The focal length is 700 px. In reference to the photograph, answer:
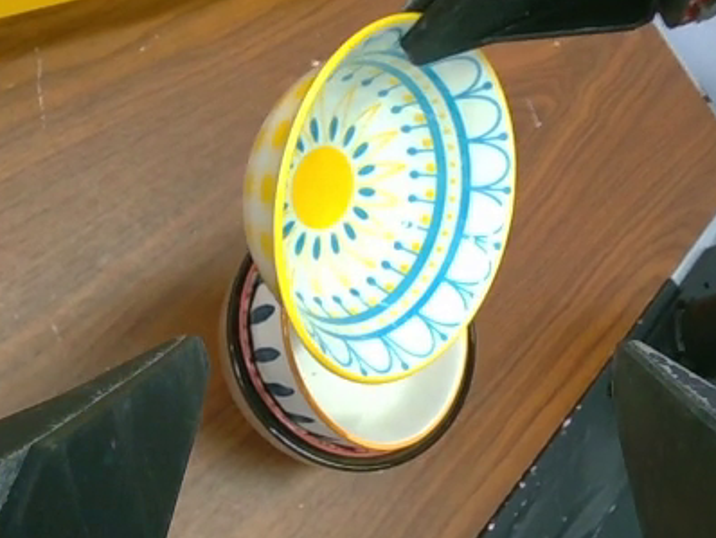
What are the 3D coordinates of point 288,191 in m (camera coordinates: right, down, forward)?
(-0.024, -0.027, 0.251)

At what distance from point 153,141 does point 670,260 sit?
0.412 meters

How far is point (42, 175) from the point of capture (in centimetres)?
35.7

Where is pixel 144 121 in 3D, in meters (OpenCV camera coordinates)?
(-0.113, -0.079, 0.388)

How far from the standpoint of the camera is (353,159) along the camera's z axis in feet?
0.889

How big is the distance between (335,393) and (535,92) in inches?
13.38

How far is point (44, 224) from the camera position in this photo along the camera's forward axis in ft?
1.155

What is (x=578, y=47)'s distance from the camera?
57.9cm

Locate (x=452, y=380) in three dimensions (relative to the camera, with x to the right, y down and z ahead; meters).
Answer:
(0.047, 0.055, 0.344)

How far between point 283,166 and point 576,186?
0.391m

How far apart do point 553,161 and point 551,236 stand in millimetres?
64

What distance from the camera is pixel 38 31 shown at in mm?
375

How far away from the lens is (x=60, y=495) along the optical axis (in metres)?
0.099

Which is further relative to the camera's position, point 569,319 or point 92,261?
point 569,319

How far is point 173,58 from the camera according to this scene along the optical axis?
405 millimetres

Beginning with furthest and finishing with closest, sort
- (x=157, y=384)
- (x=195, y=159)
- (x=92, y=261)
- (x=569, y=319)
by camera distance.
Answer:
(x=569, y=319)
(x=195, y=159)
(x=92, y=261)
(x=157, y=384)

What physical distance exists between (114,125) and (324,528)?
0.236 metres

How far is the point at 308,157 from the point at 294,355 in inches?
3.09

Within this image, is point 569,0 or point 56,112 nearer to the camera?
point 569,0

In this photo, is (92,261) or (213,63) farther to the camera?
(213,63)

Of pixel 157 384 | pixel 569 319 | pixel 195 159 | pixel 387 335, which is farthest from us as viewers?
pixel 569 319

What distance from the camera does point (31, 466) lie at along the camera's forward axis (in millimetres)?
92

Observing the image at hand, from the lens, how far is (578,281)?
504 mm
